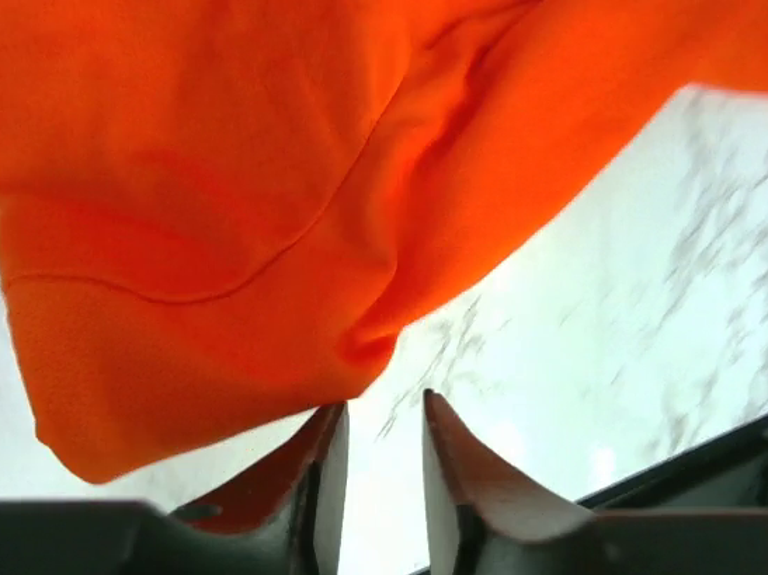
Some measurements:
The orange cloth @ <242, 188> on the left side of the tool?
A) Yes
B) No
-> A
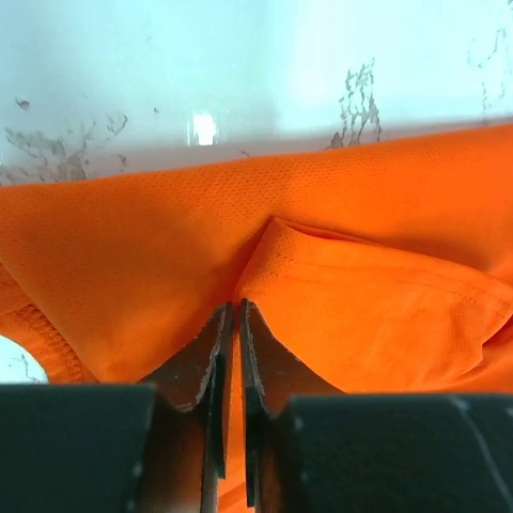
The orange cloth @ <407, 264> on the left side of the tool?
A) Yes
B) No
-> B
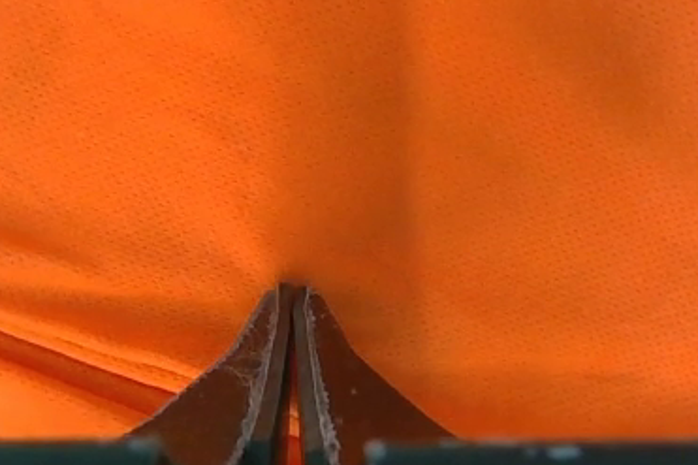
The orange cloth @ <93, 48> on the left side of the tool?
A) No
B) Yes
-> B
